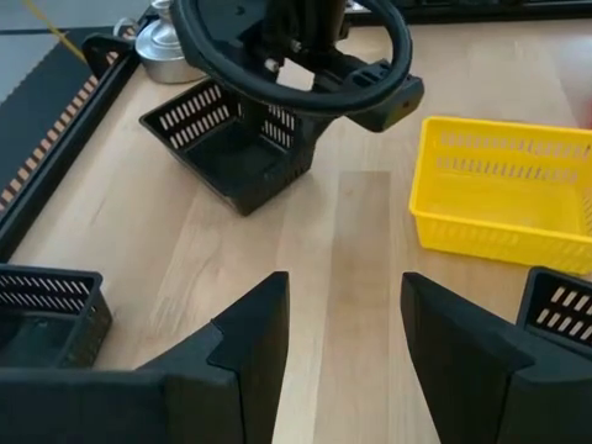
**Question:** I want to know how far pixel (253, 315) is from the camera.
**Answer:** About 7.9 cm from the camera.

**Question:** For this image, determine the depth of pixel (472, 72).
**Answer:** Looks like 46.0 cm.

**Question:** Could you estimate how far pixel (445, 230) is from the camera?
**Answer:** 28.7 cm or so.

**Question:** Compute the depth of pixel (328, 225) in camera coordinates.
**Answer:** About 35.2 cm from the camera.

**Question:** Camera-to-pixel (519, 143) range?
**Answer:** Estimated at 32.7 cm.

**Question:** How far is pixel (222, 202) from where the picture was taken?
**Answer:** 38.4 cm or so.

